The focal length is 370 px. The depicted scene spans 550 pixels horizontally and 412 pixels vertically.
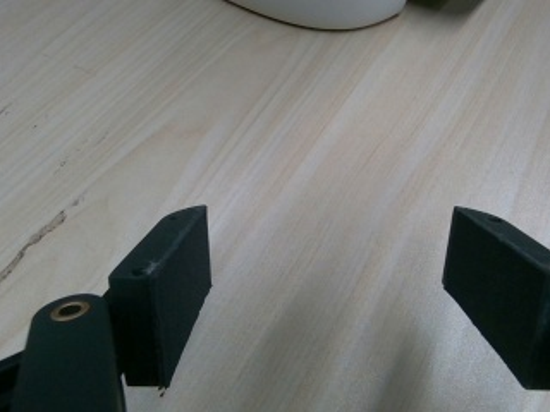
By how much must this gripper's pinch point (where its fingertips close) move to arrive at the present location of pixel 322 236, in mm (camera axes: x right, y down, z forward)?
(2, 4, 30)

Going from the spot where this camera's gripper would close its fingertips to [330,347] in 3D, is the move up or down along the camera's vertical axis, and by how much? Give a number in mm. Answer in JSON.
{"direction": "down", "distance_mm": 39}

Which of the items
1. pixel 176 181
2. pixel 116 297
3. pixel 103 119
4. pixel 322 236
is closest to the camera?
pixel 116 297

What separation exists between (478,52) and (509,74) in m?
0.020

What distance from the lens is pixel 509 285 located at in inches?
2.89

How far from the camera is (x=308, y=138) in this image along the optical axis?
16.8 cm

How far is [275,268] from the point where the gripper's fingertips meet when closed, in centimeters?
3.5

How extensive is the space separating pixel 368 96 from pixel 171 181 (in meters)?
0.099

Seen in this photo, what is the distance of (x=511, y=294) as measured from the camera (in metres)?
0.073

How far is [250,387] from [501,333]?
0.078 m

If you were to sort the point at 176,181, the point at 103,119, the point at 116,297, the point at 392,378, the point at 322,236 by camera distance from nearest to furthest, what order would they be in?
the point at 116,297 < the point at 392,378 < the point at 322,236 < the point at 176,181 < the point at 103,119

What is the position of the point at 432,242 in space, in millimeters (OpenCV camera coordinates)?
(59, 14, 136)

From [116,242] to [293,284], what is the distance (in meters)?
0.074

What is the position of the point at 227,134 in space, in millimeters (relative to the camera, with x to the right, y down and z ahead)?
(-22, -33, 175)

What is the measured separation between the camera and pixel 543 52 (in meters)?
0.176

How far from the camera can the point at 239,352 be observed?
12.6 cm

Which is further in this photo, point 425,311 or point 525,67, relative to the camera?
point 525,67

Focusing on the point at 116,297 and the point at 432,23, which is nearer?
the point at 116,297

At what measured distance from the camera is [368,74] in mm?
183

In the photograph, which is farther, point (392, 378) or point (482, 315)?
point (392, 378)

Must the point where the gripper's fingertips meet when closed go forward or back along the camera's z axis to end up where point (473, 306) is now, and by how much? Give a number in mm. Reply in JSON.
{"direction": "back", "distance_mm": 27}

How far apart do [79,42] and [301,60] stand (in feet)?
0.444

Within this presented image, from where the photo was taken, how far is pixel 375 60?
18.7 centimetres

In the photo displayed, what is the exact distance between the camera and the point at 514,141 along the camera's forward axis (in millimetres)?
152

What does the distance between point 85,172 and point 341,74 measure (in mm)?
131

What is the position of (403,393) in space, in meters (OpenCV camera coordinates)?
(0.040, 0.058, 0.113)

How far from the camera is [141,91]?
0.650 feet
